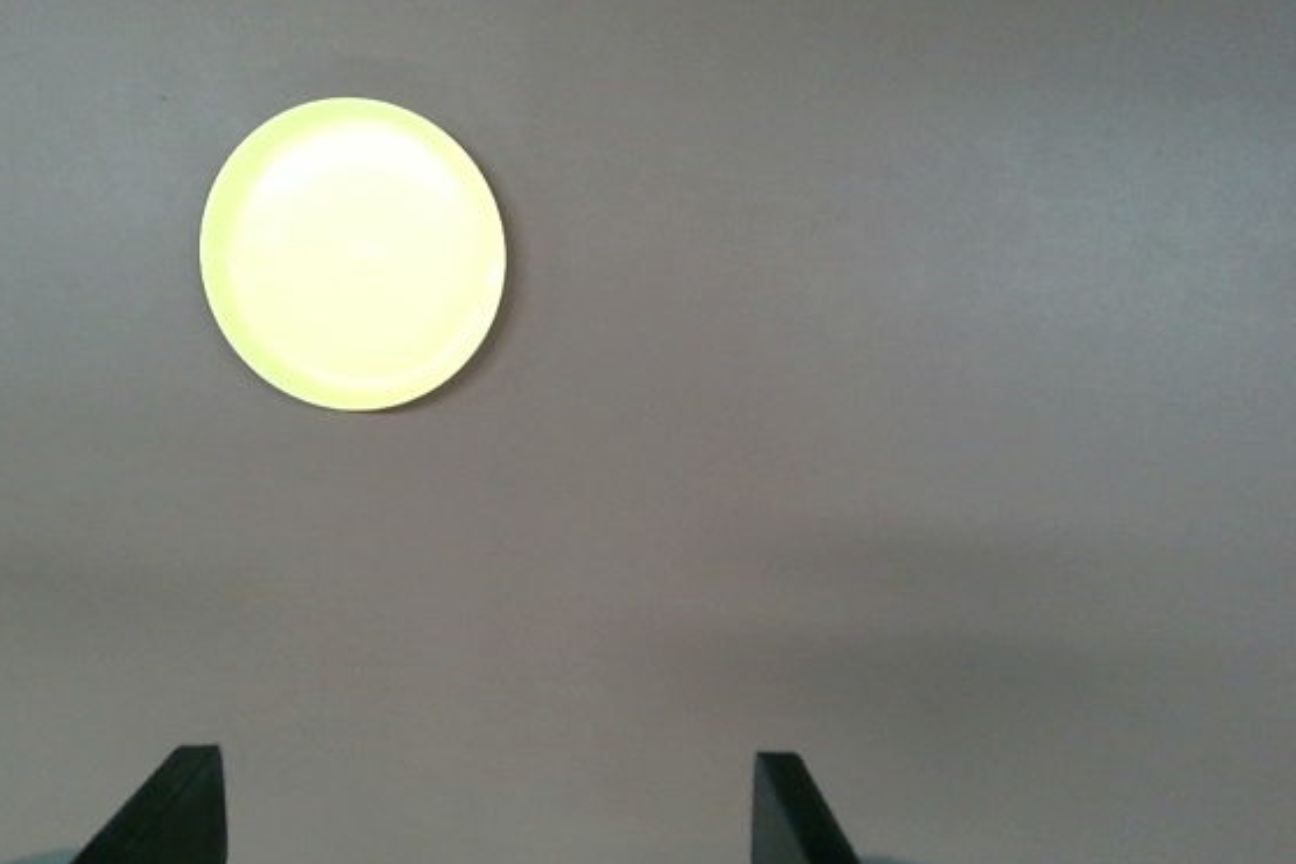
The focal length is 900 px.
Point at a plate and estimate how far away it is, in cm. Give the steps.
Position in the image: (354, 240)
Opposite edges: (353, 98), (353, 409)
Size in the image = 409 - 98 = 311 px
Actual size ≈ 18.5 cm
Depth = focal length * actual size / size in the image = 900 * 18.5 / 311 = 53.5 cm
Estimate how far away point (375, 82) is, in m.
0.538
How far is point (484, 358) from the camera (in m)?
0.563
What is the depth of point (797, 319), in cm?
55.6
